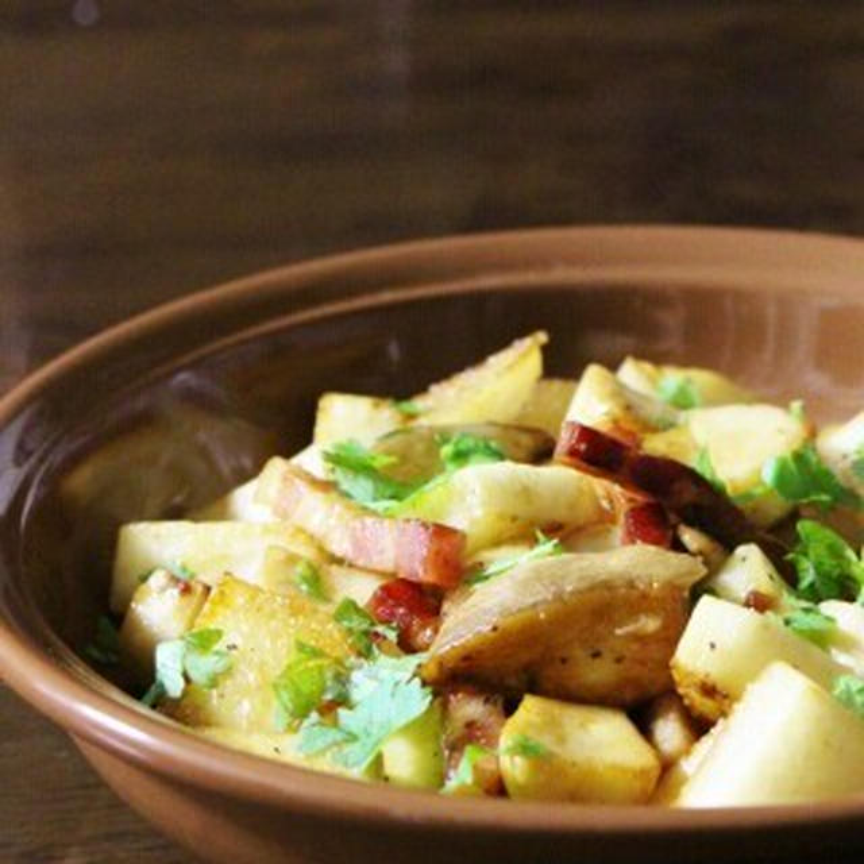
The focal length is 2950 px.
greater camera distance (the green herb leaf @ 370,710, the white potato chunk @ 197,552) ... the white potato chunk
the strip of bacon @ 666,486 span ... 0.044 m
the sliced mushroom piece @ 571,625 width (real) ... 0.023 m
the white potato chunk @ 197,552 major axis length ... 0.035 m
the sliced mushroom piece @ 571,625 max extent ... 0.041 m
